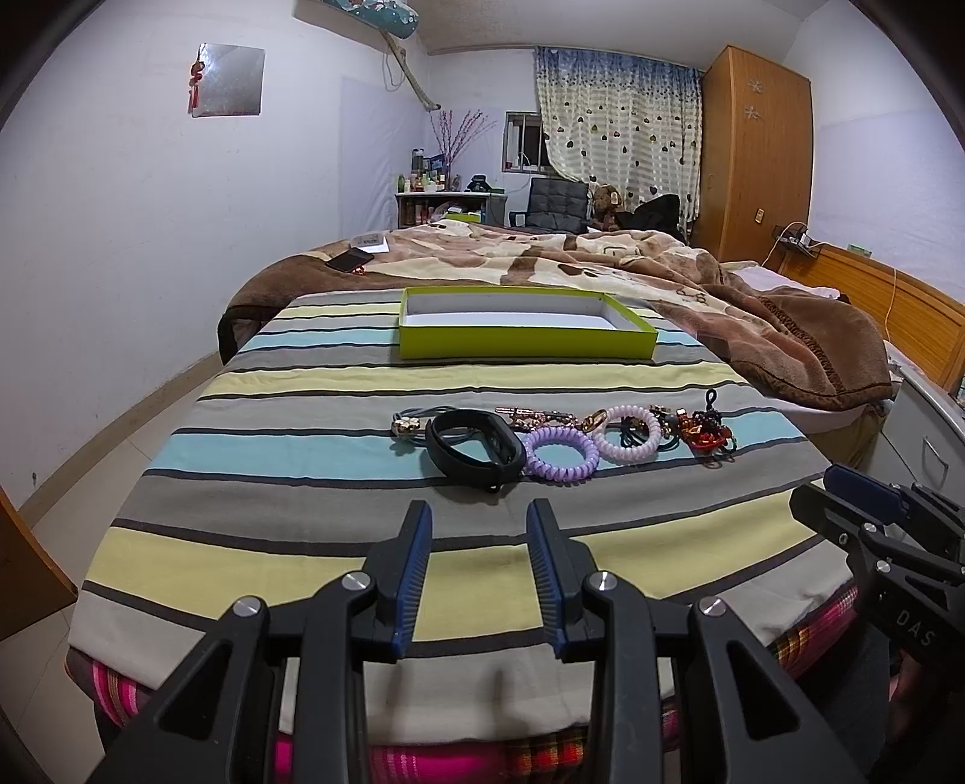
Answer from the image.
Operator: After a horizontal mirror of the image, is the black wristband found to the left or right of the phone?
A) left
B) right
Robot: A
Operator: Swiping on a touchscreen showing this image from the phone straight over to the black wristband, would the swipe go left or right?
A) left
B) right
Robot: B
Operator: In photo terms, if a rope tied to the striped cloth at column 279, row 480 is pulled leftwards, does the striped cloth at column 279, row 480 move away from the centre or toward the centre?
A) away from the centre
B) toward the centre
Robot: A
